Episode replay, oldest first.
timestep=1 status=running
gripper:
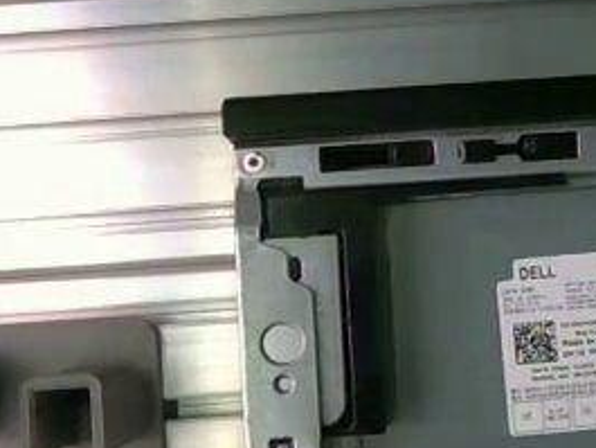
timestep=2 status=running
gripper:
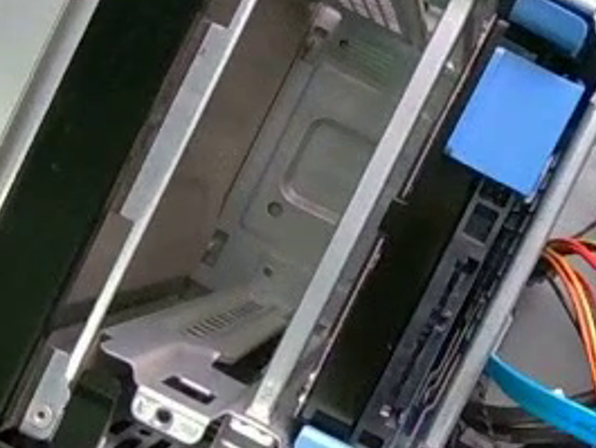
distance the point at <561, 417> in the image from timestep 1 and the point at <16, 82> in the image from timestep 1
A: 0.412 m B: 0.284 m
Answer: B: 0.284 m
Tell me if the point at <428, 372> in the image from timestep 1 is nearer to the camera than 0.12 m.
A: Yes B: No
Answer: B: No
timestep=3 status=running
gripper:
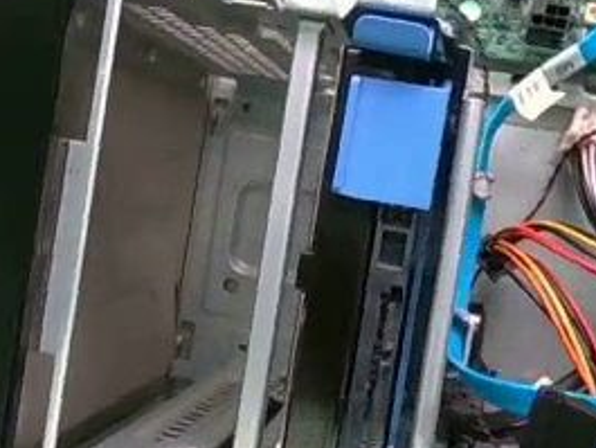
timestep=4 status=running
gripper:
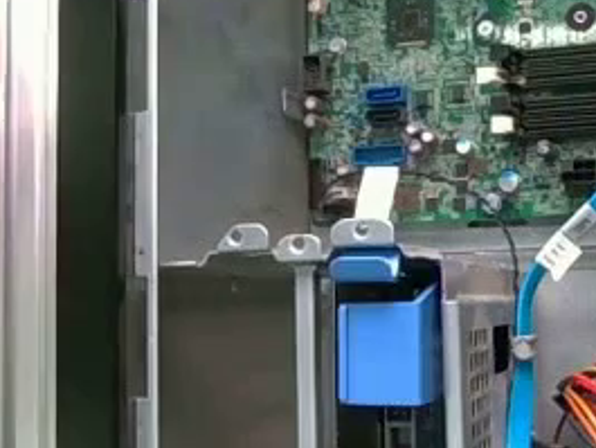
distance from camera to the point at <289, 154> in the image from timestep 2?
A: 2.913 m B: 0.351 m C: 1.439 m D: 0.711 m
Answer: B: 0.351 m
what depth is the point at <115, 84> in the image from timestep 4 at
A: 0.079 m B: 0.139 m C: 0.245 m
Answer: C: 0.245 m
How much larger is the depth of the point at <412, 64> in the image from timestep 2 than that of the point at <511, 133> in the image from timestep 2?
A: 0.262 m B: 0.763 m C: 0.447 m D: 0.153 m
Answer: D: 0.153 m
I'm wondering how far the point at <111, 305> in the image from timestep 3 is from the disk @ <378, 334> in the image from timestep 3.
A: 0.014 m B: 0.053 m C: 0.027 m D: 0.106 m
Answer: D: 0.106 m
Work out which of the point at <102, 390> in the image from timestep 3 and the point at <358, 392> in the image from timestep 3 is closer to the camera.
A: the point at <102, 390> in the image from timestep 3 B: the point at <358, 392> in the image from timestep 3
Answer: B: the point at <358, 392> in the image from timestep 3
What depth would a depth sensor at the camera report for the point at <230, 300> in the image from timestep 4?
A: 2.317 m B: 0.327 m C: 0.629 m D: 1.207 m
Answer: B: 0.327 m
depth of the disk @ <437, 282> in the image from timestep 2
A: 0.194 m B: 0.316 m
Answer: A: 0.194 m
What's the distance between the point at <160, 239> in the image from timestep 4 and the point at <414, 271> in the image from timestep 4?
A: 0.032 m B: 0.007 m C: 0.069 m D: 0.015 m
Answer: C: 0.069 m
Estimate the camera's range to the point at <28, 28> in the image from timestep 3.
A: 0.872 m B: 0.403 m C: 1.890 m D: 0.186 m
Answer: D: 0.186 m
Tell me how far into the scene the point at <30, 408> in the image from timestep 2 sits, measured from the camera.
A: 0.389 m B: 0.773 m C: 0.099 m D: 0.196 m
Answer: D: 0.196 m
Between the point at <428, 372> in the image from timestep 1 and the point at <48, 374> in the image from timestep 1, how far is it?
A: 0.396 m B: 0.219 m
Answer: B: 0.219 m
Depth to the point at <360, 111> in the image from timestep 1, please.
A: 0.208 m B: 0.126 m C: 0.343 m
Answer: A: 0.208 m
